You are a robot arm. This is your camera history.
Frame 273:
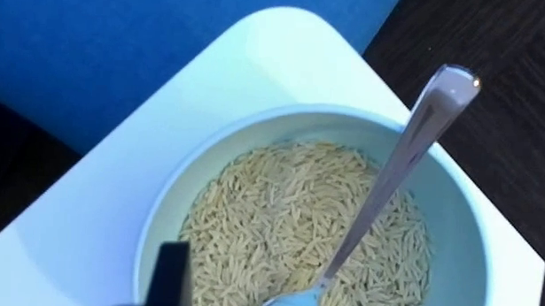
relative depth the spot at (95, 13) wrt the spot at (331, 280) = 19.3 centimetres
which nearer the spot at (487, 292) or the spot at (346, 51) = the spot at (487, 292)
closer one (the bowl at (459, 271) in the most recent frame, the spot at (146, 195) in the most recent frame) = the bowl at (459, 271) in the most recent frame
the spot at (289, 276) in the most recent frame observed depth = 31.3 centimetres
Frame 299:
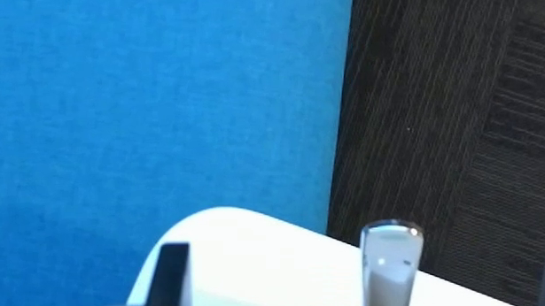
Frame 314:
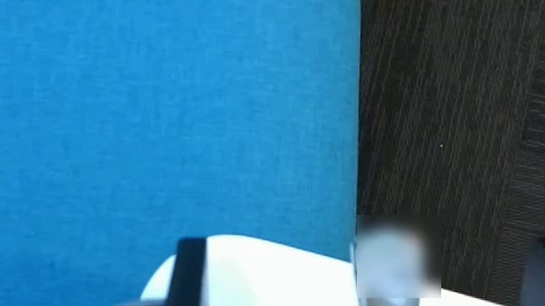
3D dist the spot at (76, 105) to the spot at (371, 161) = 54.3 centimetres
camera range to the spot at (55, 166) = 44.5 centimetres
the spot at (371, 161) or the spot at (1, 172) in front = the spot at (1, 172)
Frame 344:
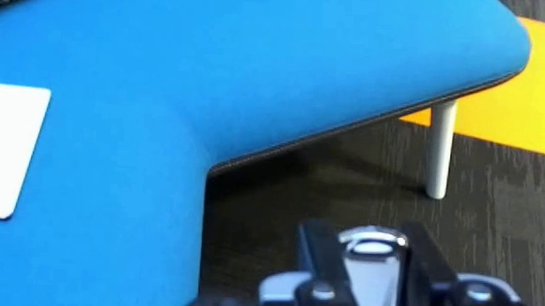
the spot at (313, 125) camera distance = 90.3 centimetres
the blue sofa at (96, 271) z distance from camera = 62.6 centimetres
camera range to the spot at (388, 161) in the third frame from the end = 94.5 centimetres
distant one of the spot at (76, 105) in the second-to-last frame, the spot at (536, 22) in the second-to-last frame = the spot at (536, 22) in the second-to-last frame
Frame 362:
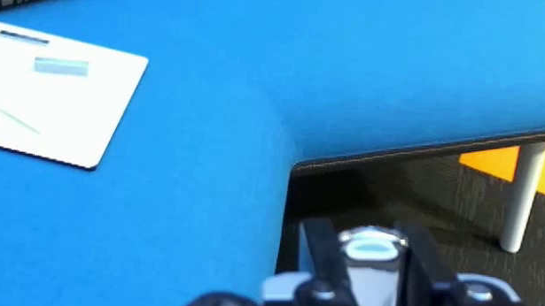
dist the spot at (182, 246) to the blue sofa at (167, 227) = 2.3 centimetres
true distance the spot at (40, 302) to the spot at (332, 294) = 44.5 centimetres
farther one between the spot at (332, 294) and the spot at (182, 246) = the spot at (182, 246)
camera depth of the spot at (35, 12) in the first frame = 50.3 centimetres
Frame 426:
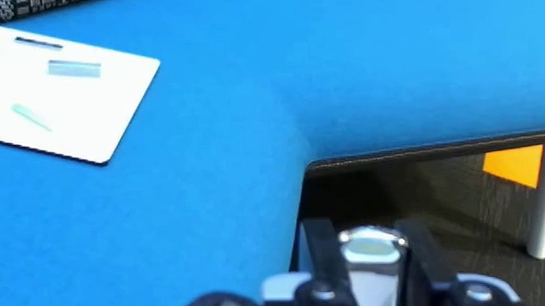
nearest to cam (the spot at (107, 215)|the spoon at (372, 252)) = the spoon at (372, 252)
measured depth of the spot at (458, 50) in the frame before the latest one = 92.9 centimetres
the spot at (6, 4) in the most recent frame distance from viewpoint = 77.3 centimetres
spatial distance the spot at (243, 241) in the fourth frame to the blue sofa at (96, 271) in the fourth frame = 59.5 centimetres
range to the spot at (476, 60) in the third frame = 93.0 centimetres
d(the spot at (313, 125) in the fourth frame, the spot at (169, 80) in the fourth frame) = 20.9 centimetres
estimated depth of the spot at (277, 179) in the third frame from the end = 132.7 centimetres
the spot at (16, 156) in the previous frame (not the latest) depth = 60.9 centimetres
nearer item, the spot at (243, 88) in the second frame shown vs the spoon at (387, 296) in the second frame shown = the spoon at (387, 296) in the second frame shown
